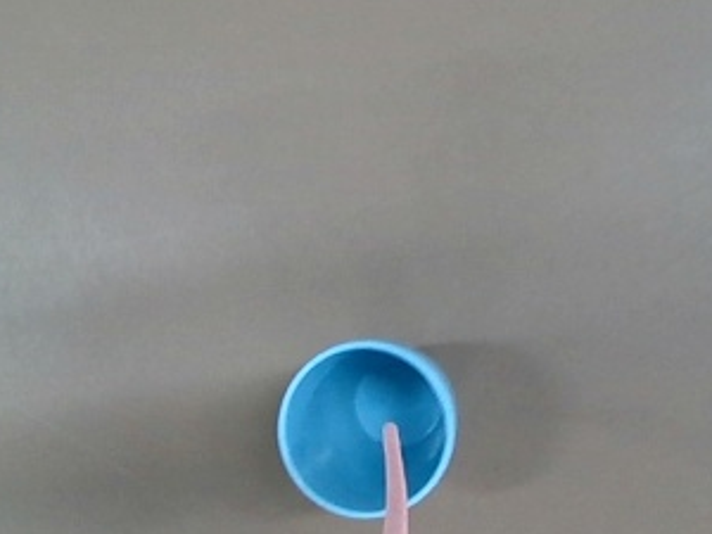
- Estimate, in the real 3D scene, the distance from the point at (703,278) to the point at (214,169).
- 26.1 cm
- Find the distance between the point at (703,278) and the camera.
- 45.7 cm
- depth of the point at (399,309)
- 48.3 cm
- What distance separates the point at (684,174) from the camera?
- 46.0 cm
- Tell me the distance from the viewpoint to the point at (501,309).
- 47.5 cm
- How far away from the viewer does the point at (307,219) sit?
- 49.3 cm
